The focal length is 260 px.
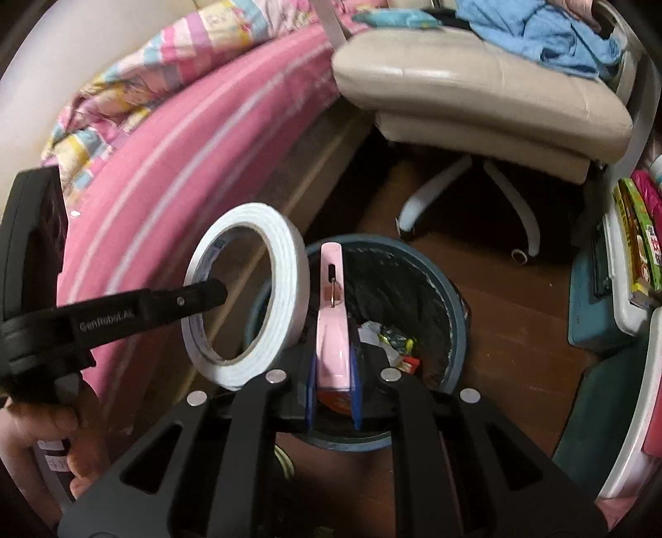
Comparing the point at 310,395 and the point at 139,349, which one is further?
the point at 139,349

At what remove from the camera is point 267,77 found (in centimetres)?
35.8

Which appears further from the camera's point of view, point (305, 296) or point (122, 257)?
point (122, 257)

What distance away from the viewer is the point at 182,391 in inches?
13.77

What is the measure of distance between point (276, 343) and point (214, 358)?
5.5cm

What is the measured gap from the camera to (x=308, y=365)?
0.087m

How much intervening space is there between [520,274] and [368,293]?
431 mm

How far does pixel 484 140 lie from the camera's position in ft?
0.909

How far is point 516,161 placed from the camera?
0.278 metres

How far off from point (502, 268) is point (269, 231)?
0.630m

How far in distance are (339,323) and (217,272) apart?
328 mm

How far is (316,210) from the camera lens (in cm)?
55.4

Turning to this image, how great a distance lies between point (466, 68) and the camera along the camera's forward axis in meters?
0.208

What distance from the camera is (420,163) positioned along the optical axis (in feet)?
2.554

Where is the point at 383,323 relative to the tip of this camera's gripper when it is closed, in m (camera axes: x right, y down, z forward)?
(0.110, 0.088, 0.405)

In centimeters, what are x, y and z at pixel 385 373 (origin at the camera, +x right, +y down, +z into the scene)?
(1.7, 3.5, 7.7)

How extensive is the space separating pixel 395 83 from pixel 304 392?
0.334 metres

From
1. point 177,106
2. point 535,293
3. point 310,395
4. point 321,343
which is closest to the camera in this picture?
point 310,395

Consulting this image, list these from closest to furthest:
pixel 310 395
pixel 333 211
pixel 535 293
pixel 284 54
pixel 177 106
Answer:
1. pixel 310 395
2. pixel 284 54
3. pixel 177 106
4. pixel 535 293
5. pixel 333 211

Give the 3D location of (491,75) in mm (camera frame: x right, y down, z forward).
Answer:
(190, -228, 194)

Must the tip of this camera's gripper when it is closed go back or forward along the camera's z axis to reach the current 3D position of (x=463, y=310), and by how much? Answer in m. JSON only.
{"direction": "forward", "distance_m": 0.139}

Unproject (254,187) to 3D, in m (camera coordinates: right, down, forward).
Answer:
(-0.128, -0.129, 0.395)

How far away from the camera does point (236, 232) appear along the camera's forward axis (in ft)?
0.497

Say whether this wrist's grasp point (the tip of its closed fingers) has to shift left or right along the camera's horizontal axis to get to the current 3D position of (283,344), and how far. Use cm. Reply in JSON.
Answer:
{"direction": "left", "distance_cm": 2.2}

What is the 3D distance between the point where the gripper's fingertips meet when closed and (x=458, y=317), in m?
0.196

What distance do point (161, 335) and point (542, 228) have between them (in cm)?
92.0

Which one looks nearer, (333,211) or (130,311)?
(130,311)
